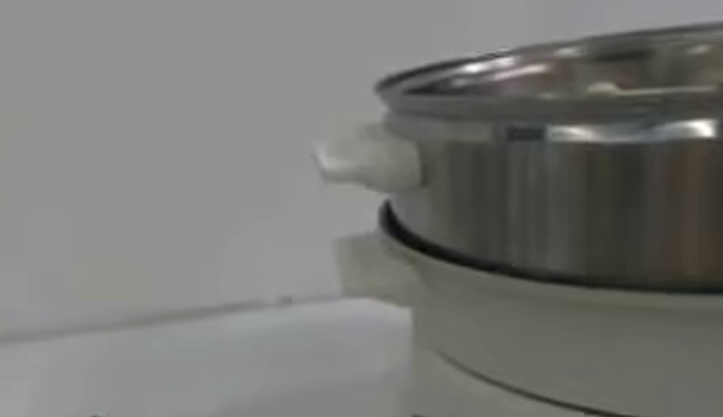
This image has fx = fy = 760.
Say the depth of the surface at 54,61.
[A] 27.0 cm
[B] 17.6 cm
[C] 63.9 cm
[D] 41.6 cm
C

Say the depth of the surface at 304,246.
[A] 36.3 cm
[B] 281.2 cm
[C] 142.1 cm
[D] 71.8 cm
D

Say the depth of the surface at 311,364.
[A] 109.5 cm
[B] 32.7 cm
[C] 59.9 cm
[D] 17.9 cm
C

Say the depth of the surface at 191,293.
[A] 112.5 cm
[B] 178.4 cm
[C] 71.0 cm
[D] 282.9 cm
C

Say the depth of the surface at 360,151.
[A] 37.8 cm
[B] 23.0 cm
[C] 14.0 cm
A

